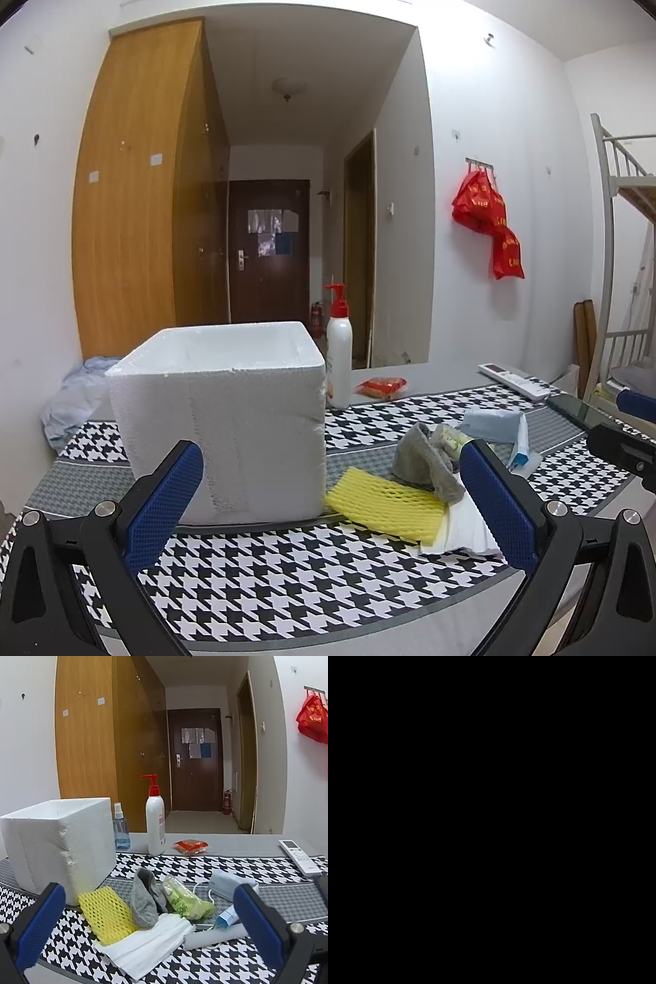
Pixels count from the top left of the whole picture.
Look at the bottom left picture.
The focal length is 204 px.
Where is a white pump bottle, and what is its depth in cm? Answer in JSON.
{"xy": [155, 822], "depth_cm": 48.3}
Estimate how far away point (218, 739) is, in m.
3.467
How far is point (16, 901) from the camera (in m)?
0.325
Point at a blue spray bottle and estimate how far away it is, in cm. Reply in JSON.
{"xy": [120, 829], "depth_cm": 55.0}
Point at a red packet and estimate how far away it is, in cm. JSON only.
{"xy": [191, 846], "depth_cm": 49.4}
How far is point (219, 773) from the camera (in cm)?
366.2
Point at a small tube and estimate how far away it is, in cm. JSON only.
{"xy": [228, 917], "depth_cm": 23.4}
